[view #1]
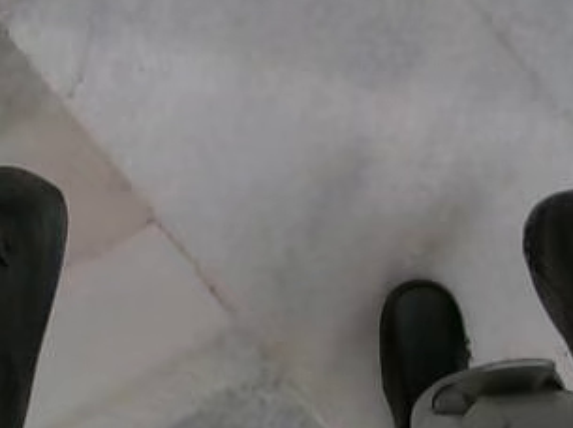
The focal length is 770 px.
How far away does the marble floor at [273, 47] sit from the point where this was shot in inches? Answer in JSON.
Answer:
{"estimate_in": 25.2}
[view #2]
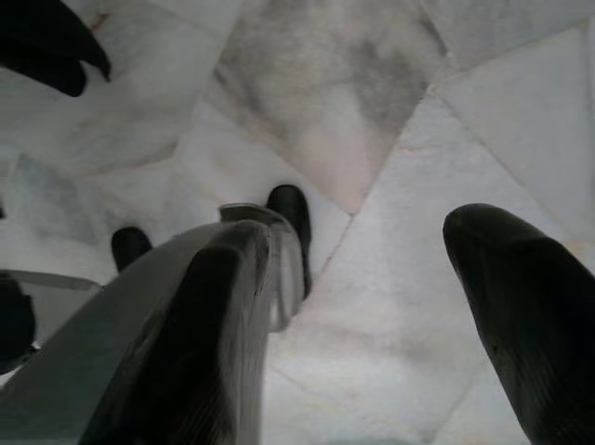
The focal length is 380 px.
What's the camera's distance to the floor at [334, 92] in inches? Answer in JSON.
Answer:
{"estimate_in": 23.0}
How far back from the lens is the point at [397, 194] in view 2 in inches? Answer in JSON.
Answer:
{"estimate_in": 23.7}
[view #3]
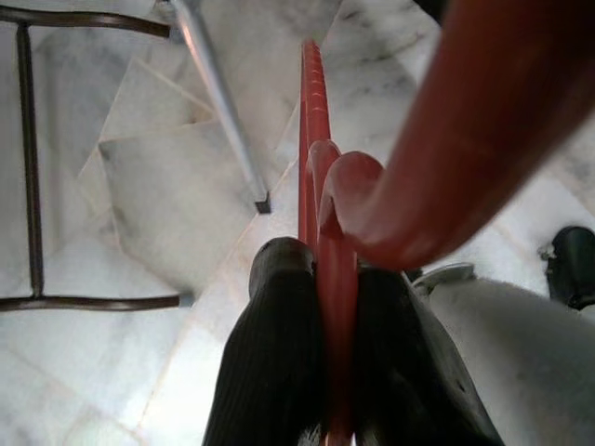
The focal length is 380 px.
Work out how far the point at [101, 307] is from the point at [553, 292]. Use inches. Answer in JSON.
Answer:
{"estimate_in": 28.4}
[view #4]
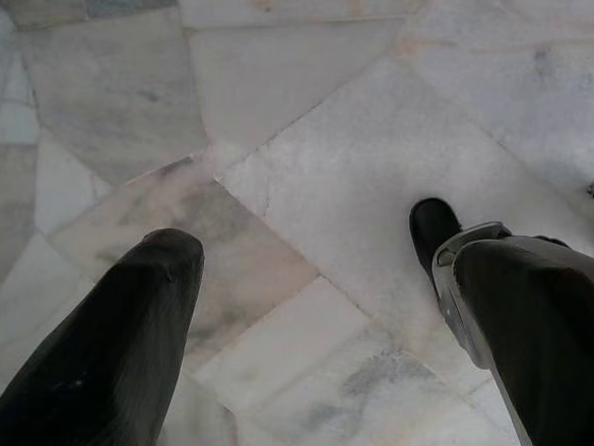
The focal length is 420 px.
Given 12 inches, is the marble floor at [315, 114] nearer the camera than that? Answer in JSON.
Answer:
{"estimate": false}
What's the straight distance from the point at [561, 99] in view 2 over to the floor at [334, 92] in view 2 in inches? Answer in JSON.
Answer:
{"estimate_in": 13.5}
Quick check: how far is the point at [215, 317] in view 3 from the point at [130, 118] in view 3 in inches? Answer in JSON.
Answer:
{"estimate_in": 15.7}
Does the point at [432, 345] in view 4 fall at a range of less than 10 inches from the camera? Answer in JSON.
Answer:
{"estimate": false}
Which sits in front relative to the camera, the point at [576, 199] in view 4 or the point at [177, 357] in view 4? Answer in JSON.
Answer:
{"estimate": "point at [177, 357] in view 4"}
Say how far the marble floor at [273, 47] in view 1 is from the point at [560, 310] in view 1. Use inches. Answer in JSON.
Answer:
{"estimate_in": 22.1}
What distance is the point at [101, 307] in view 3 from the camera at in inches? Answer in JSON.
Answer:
{"estimate_in": 23.3}
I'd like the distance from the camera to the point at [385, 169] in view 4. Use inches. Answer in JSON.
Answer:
{"estimate_in": 24.4}
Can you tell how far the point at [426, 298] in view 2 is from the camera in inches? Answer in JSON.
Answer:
{"estimate_in": 24.6}
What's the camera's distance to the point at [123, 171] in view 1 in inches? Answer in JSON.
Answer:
{"estimate_in": 25.7}
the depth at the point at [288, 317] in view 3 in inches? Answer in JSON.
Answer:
{"estimate_in": 2.4}
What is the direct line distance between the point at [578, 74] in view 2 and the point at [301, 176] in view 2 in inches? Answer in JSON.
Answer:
{"estimate_in": 17.4}
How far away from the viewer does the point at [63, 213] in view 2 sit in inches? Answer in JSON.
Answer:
{"estimate_in": 25.2}
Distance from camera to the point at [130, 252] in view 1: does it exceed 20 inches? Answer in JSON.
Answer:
{"estimate": true}
